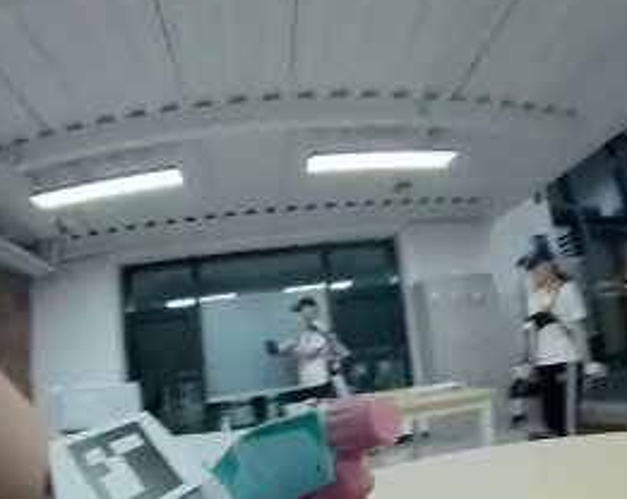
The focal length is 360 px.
The camera depth at the point at <380, 291> is 460cm.
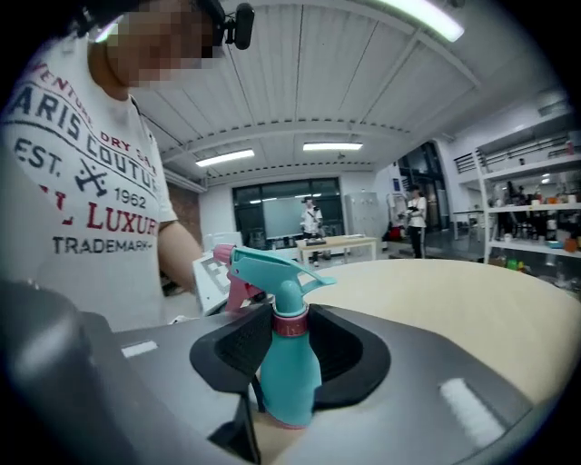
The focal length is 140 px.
The camera depth at the point at <376, 311> is 31cm.
